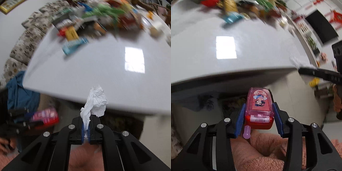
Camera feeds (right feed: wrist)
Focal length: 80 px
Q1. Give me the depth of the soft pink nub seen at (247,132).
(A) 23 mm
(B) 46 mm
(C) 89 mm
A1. C

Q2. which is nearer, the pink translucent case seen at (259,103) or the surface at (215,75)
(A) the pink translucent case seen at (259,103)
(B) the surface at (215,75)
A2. A

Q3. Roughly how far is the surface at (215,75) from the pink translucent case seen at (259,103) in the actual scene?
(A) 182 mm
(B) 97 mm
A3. B

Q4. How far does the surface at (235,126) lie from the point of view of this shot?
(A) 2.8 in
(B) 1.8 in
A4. A

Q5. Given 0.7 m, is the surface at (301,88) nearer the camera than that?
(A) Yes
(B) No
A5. B

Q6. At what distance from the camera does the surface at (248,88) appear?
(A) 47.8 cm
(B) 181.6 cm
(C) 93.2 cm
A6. A

